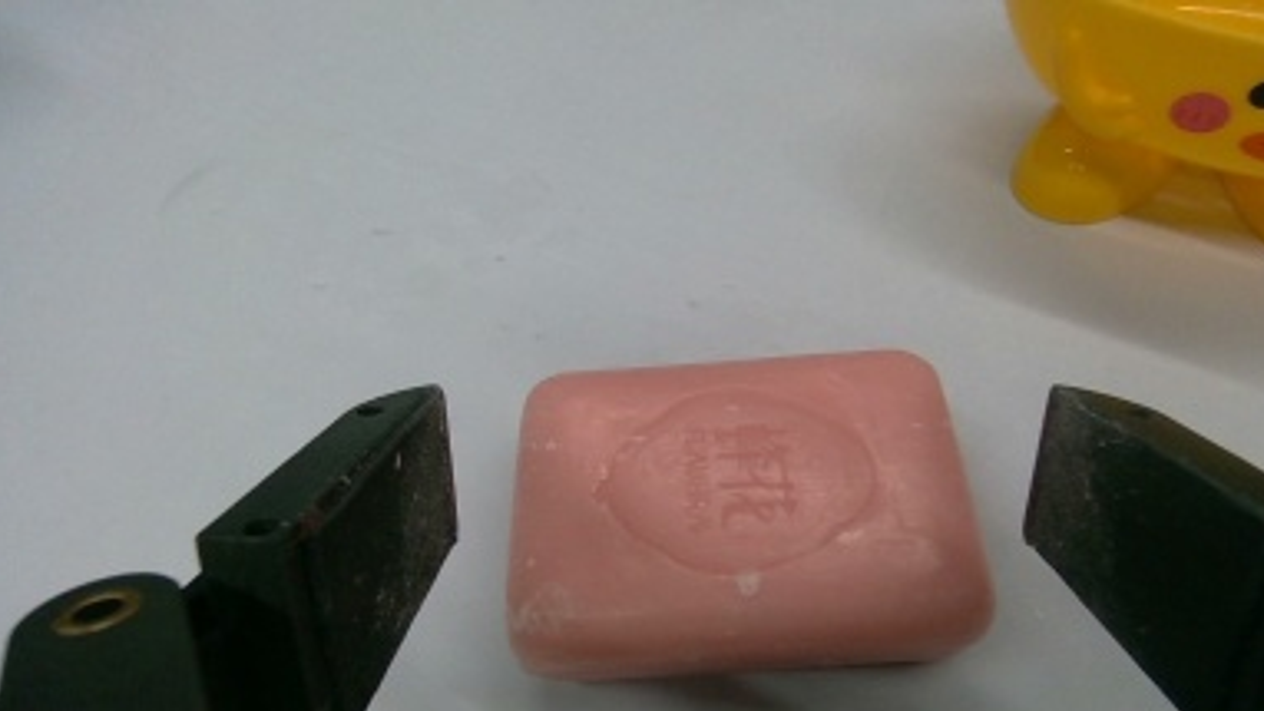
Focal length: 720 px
Along its longest axis, the pink soap bar measures 3.0 inches.
The distance between the lens and the pink soap bar is 4.6 inches.
The distance separating the dish at (1206, 114) and the pink soap bar at (746, 504) is roughly 4.6 inches.
Measured across, the pink soap bar comes to 2.1 inches.
